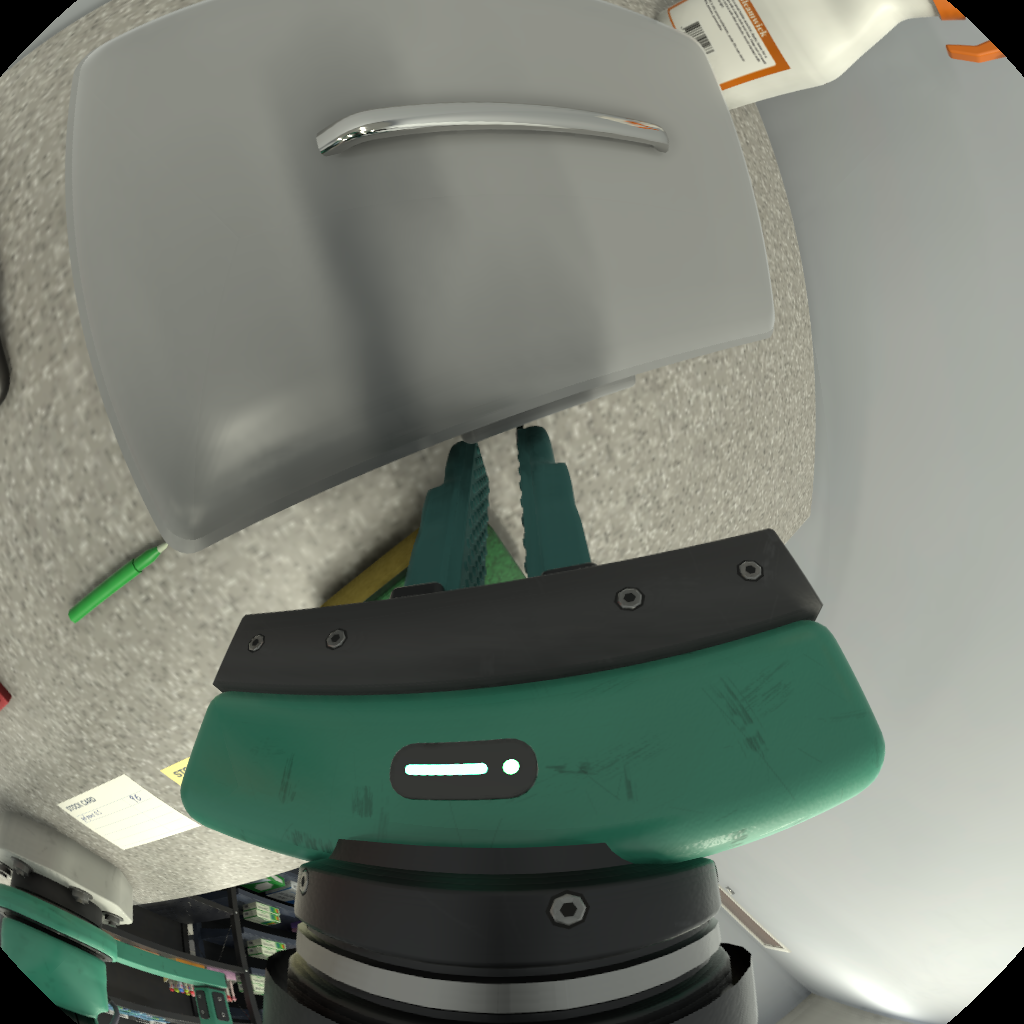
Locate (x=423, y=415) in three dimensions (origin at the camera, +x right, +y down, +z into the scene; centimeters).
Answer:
(-2.1, -2.3, 9.3)

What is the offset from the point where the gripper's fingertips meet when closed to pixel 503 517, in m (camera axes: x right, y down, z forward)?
(-0.001, 0.024, 0.058)

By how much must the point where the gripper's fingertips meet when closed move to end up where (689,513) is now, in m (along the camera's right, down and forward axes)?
(0.135, 0.022, 0.130)

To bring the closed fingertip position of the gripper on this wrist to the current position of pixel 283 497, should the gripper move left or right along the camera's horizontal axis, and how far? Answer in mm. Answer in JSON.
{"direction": "left", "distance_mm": 51}

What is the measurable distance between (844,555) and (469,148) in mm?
610

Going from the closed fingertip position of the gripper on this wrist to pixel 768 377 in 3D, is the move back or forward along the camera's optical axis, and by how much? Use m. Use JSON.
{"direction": "forward", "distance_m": 0.132}

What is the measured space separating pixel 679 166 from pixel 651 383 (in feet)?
0.454

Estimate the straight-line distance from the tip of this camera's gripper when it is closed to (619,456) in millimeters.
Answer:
105

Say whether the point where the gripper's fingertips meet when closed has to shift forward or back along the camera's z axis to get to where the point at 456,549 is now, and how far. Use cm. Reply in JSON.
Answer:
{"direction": "back", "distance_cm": 5.3}

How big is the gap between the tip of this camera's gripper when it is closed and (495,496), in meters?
0.053

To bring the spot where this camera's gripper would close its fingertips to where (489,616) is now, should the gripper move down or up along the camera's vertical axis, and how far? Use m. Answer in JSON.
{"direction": "down", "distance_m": 0.038}

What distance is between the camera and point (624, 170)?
0.295 feet

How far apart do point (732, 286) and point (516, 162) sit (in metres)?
0.096

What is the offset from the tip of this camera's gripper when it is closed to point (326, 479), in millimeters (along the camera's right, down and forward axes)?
(-41, 13, -61)

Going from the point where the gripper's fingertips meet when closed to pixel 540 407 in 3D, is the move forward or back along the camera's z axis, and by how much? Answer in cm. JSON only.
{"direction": "back", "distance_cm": 2.6}

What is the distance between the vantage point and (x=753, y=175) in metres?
0.211

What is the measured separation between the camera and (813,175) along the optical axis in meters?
0.222

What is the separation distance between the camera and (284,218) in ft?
0.201

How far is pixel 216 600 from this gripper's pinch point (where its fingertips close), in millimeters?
149

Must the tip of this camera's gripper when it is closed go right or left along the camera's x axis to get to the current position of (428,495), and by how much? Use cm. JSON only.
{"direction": "left", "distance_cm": 2.2}
